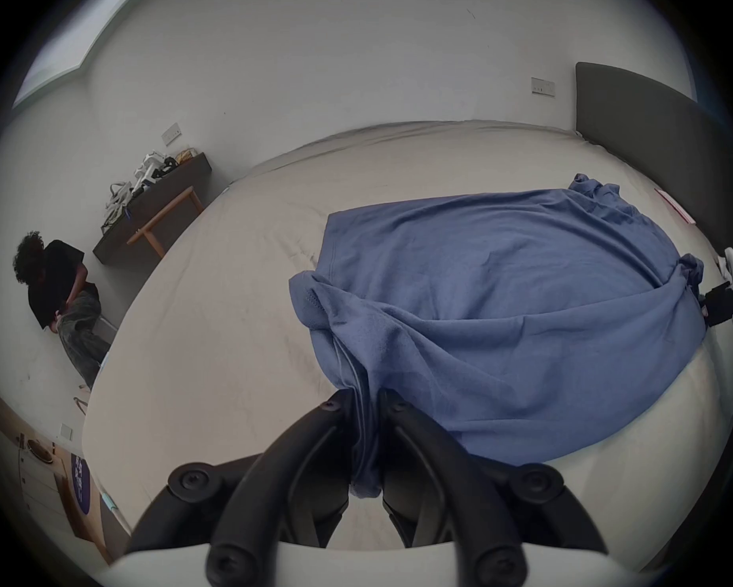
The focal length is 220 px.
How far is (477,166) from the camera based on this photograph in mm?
431

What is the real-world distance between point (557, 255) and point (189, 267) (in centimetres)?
69.5

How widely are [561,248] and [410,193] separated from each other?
0.900 ft

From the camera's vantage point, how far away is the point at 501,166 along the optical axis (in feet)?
1.377

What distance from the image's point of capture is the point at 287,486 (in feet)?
0.144

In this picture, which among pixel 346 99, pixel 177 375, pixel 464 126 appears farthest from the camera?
pixel 346 99

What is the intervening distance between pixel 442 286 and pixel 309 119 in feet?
3.903

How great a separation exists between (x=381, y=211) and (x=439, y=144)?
458 millimetres

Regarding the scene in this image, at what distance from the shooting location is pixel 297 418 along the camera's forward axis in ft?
0.563

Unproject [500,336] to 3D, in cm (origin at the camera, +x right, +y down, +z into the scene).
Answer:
(11.4, 3.6, 16.8)

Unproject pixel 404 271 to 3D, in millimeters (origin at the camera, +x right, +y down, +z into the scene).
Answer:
(42, -25, 248)

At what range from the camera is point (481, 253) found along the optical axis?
23.8cm

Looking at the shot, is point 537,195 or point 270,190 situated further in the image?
point 270,190

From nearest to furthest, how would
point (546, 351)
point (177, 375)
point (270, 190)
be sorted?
1. point (546, 351)
2. point (177, 375)
3. point (270, 190)

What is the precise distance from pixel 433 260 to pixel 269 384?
0.222 meters

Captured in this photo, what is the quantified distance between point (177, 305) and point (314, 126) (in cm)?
108.7

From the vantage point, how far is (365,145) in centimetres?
72.6

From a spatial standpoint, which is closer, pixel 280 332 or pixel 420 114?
pixel 280 332

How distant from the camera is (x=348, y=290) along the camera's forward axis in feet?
0.807

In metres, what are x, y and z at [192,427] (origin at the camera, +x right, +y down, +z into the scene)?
(-0.199, 0.153, 0.175)

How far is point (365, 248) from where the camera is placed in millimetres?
300

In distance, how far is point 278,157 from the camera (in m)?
1.022
